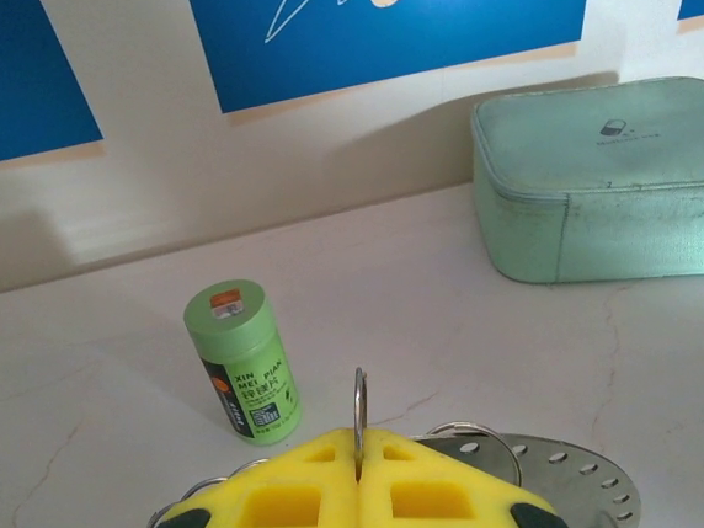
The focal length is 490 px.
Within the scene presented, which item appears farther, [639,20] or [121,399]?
[639,20]

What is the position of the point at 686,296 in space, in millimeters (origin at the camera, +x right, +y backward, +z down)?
(269, -385, 26)

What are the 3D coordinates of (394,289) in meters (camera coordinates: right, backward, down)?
(0.039, -0.442, 0.024)

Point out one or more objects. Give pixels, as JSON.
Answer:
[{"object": "keyring", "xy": [358, 400]}]

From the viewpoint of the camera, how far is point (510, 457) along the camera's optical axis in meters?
0.108

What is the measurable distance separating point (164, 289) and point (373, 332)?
231mm

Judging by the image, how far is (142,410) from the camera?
366 millimetres

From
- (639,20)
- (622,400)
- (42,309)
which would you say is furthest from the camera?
(639,20)

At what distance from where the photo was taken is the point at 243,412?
304mm

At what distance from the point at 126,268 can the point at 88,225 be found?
68mm

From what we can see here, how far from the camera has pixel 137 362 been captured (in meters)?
0.411

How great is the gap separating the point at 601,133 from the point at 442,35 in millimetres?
198

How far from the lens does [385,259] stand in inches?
19.05

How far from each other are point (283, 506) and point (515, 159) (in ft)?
1.314

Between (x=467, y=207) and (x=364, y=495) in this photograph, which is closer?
(x=364, y=495)

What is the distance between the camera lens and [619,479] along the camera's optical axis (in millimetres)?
125

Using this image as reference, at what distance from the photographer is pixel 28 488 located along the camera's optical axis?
1.060 ft

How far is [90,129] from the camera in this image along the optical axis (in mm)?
492
